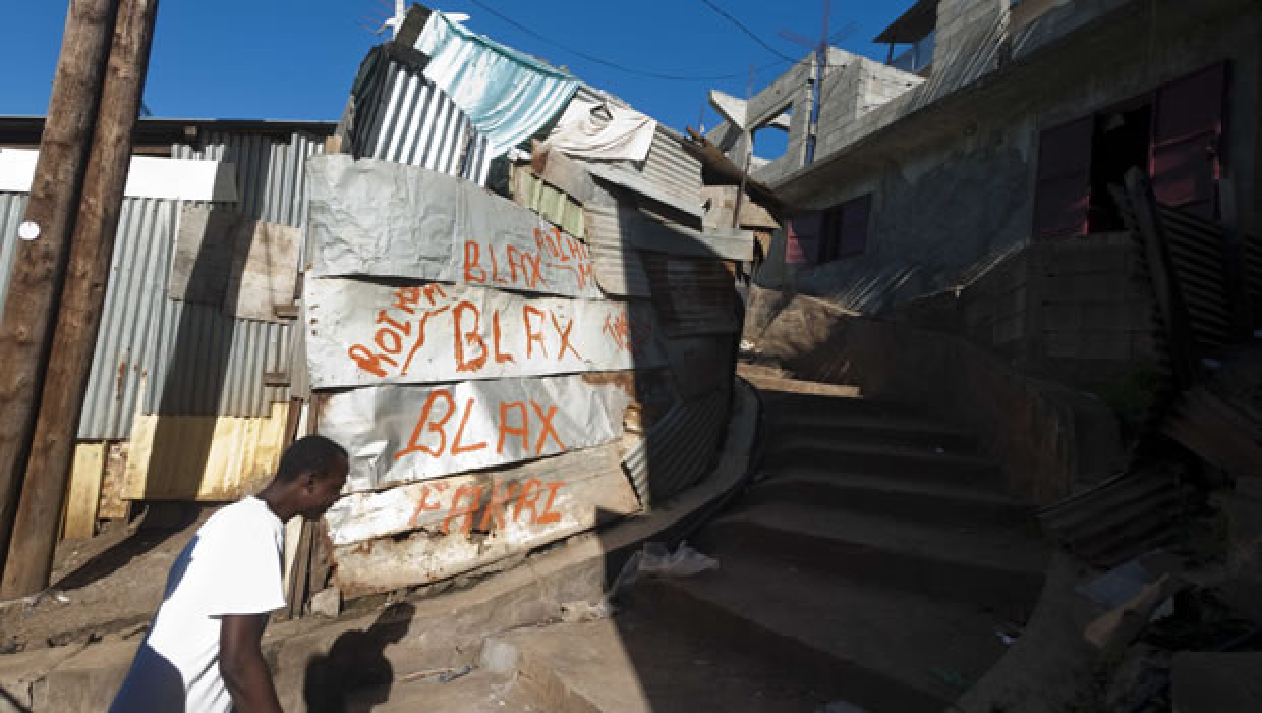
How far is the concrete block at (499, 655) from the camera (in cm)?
374.4
